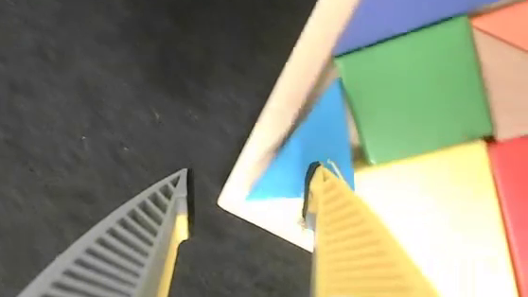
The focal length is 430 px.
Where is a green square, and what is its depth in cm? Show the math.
Position in the image: (413, 85)
Edge pixels: (400, 36), (437, 149)
Span in pixels = √((437 - 400)² + (149 - 36)²) = 119 px
Physical span ≈ 3.5 cm
Distance = focal length · physical span / span in pixels = 430 · 3.5 / 119 = 12.6 cm
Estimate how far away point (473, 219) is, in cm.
13.2
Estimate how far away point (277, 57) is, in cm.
13.2
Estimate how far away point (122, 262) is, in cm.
9.0
